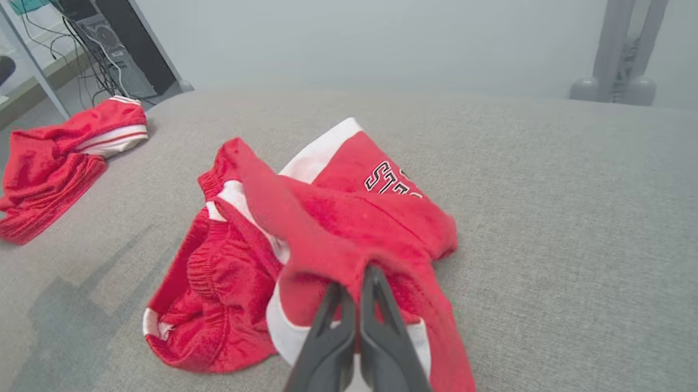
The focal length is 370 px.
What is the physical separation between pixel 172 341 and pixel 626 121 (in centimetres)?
40.8

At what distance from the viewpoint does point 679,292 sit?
0.192 metres

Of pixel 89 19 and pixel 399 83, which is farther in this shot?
pixel 89 19

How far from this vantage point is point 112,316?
0.297 m

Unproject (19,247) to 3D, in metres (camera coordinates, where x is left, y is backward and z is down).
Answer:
(0.390, -0.426, 0.060)

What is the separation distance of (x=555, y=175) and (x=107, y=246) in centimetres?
41.1

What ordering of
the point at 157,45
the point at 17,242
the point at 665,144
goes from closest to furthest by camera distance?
the point at 665,144 → the point at 17,242 → the point at 157,45

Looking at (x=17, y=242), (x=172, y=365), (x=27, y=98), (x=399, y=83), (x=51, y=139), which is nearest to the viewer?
(x=172, y=365)

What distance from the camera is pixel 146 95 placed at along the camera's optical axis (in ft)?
5.147

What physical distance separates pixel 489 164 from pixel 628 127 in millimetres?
125

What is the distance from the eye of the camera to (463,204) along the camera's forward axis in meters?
0.277

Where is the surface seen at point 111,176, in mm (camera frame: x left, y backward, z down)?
(299, -471, -24)

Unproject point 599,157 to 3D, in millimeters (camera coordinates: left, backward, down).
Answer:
(-194, -286, -30)

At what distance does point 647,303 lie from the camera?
19.2 centimetres

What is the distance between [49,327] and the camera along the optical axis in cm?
31.4

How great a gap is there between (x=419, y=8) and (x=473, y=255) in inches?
21.17

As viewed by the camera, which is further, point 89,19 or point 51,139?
point 89,19

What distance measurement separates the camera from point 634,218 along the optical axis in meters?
0.235

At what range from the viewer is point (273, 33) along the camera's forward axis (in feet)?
2.711

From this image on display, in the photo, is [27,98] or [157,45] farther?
[27,98]

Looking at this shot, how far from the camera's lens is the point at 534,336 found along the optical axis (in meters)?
0.193

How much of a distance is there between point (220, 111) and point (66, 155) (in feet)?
0.662

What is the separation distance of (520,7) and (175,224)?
1.861 ft
